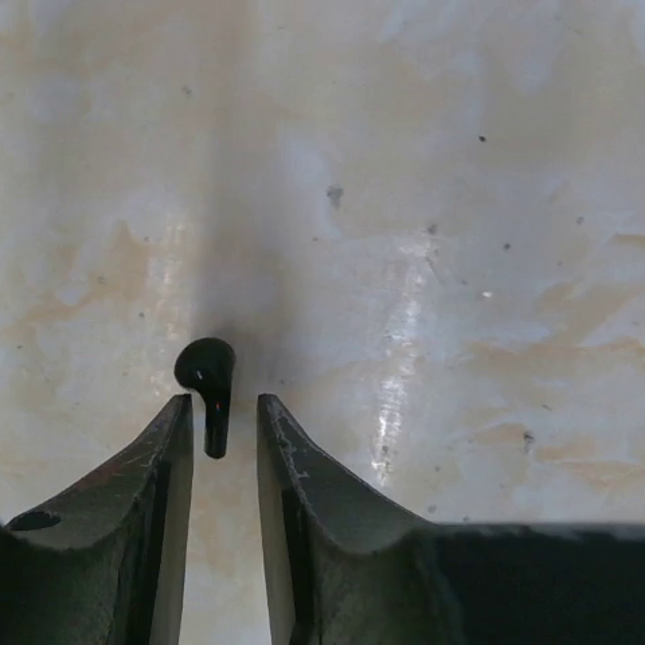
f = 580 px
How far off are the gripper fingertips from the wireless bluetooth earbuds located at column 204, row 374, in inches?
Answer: 0.4 inches
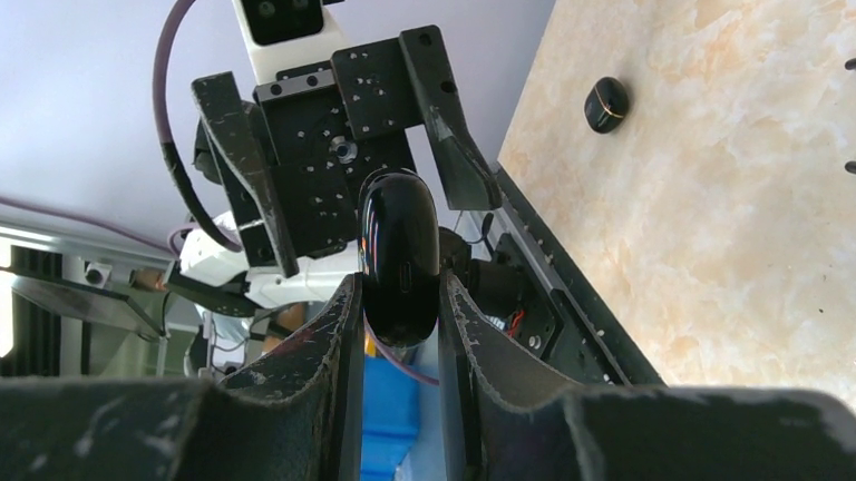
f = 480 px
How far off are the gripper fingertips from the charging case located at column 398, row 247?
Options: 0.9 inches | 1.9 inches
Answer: 0.9 inches
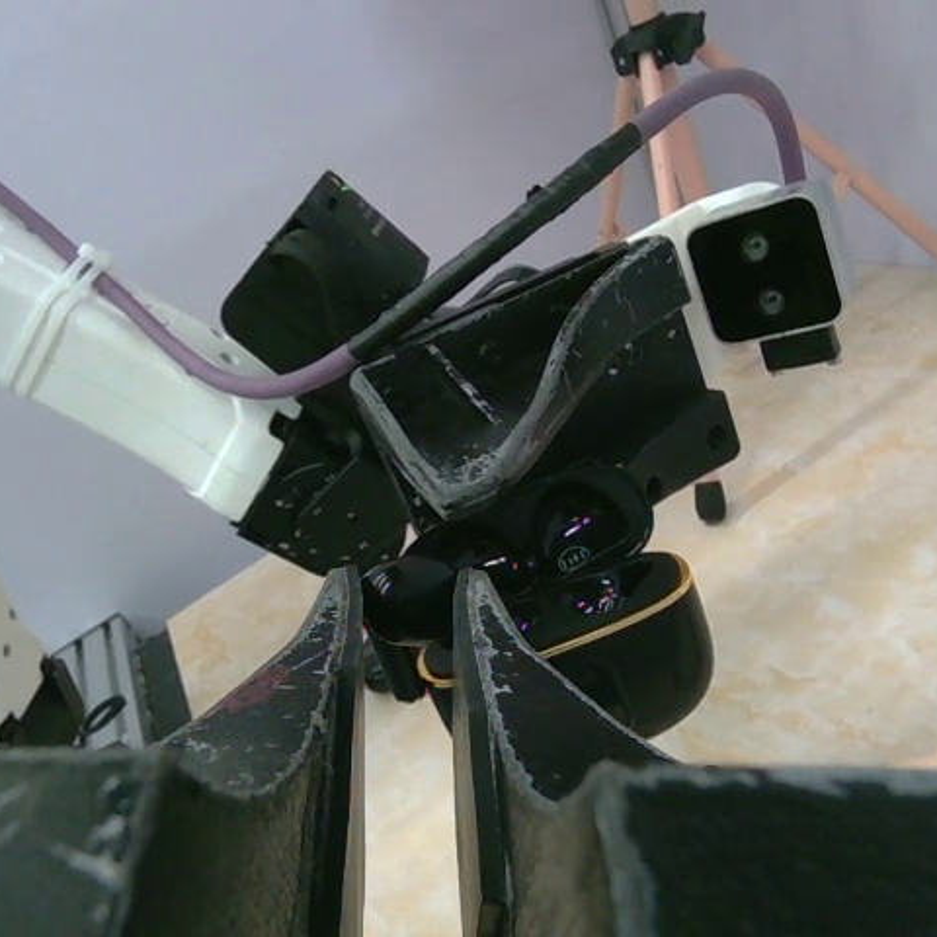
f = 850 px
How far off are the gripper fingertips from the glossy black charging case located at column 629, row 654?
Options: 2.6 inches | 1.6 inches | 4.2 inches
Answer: 1.6 inches
